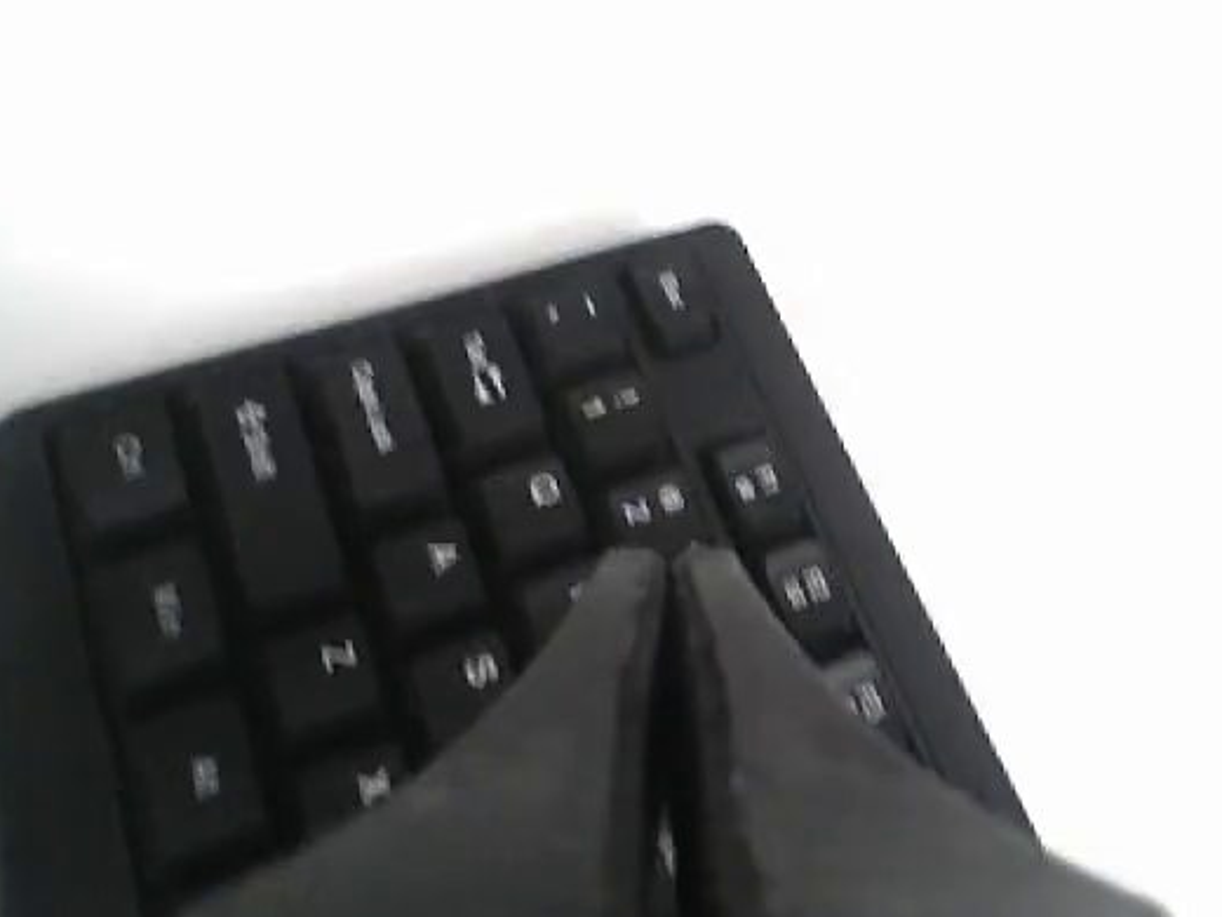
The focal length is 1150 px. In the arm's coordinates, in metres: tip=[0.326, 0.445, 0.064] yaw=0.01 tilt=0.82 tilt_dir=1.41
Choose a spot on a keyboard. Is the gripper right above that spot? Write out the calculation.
Keyboard: pixel (301, 532)
Going straight down, the gripper lands at: (566, 777)
Gap right in the image ~ -0.045 m
Gap up in the image ~ 0.033 m
Image right, in the arm's axes = (cos(yaw), sin(yaw)) = (cos(0.01), sin(0.01)) = (1.000, 0.010)
Image up, in the arm's axes = (-sin(yaw), cos(yaw)) = (-0.010, 1.000)
Move = gap right * image right + gap up * image up = -0.045 * (1.000, 0.010) + 0.033 * (-0.010, 1.000) = (-0.045, 0.033) m
New position = tip + move = (0.326, 0.445) + (-0.045, 0.033) = (0.281, 0.478) m
Distance to move = sqrt((-0.045)**2 + 0.033**2) = 0.056 m
Lined up (within 0.02 m)? 0.056 >= 0.02, so no
